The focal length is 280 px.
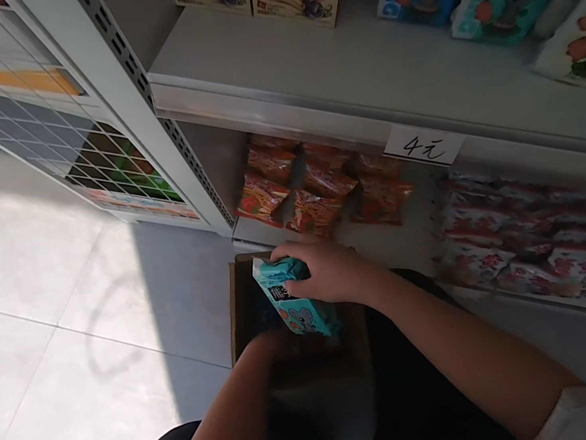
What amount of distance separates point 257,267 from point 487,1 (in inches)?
17.19

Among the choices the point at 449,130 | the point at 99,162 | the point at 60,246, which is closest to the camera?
the point at 449,130

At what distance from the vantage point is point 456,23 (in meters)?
0.328

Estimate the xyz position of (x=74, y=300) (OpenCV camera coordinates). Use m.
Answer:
(-0.679, 0.248, 0.870)

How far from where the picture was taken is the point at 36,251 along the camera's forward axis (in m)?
0.929

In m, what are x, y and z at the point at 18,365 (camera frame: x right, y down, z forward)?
(-0.796, 0.421, 0.811)

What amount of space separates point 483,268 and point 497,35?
1.734ft

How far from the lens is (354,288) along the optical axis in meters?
0.357

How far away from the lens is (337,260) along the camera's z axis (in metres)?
0.367

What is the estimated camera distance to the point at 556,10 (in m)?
0.305

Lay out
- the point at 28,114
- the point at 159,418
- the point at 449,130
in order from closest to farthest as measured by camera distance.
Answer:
the point at 449,130, the point at 28,114, the point at 159,418

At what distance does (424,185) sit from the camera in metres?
0.794

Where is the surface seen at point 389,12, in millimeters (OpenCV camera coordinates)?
(118, -255, 343)

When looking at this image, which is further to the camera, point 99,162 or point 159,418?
point 159,418

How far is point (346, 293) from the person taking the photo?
0.361 meters

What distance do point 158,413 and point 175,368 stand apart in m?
0.114

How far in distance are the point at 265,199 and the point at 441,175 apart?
48.8cm

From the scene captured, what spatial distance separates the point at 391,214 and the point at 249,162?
0.409m

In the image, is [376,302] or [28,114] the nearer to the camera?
[376,302]

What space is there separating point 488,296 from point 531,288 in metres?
0.096

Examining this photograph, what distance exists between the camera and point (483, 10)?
31.1 cm

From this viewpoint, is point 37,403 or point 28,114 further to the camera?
point 37,403

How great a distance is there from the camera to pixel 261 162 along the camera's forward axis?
0.767m
